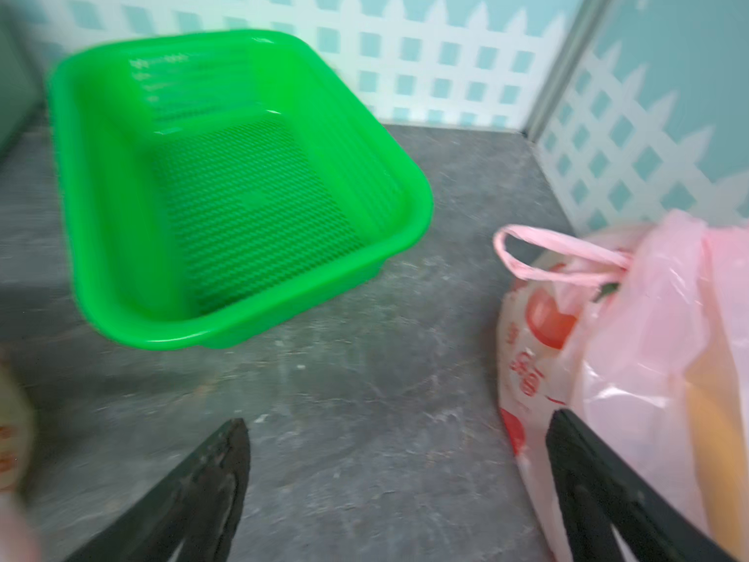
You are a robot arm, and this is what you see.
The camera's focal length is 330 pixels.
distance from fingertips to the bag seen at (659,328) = 6.8 in
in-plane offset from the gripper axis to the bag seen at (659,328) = 5.8 in to the right; 1.1 in down
